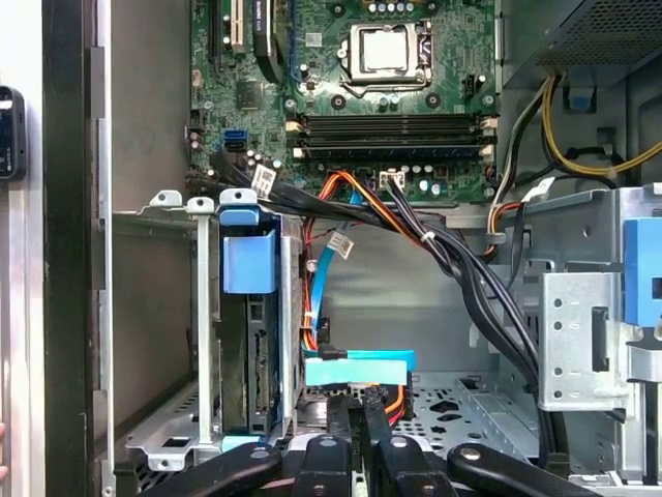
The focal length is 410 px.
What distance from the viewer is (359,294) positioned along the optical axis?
0.34 metres

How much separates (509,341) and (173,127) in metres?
0.27

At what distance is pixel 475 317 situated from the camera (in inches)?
8.80

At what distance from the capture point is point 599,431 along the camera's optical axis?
191 mm

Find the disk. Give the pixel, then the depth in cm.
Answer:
(251, 361), 19.2 cm

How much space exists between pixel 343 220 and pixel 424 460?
18.9 cm

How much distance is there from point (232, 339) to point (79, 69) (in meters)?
0.14

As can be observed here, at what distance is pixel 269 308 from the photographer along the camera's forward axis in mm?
196

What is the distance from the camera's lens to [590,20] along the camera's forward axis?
23.5 centimetres

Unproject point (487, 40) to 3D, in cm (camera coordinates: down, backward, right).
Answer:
(-16.8, -32.2, 12.4)

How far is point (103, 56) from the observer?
0.18 m

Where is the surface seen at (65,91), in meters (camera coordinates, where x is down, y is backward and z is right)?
(-0.069, -0.173, -0.114)

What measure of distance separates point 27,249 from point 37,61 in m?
0.08

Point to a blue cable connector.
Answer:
[357,370]

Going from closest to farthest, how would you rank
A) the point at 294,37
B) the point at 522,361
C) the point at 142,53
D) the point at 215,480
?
the point at 215,480 → the point at 522,361 → the point at 142,53 → the point at 294,37

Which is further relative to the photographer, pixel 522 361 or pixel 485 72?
pixel 485 72

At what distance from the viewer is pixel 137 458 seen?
182 mm

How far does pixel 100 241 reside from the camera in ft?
0.59

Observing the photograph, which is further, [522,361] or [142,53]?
[142,53]
